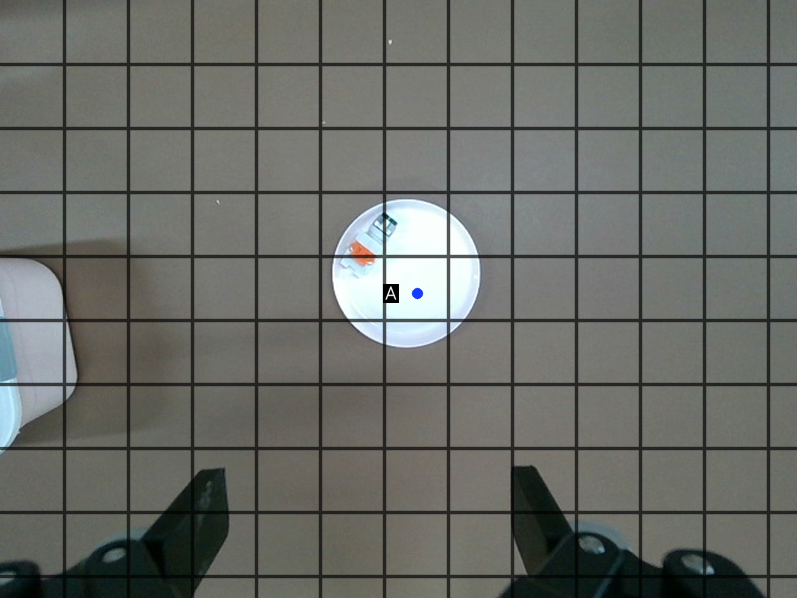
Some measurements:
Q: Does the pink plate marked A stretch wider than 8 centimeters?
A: Yes.
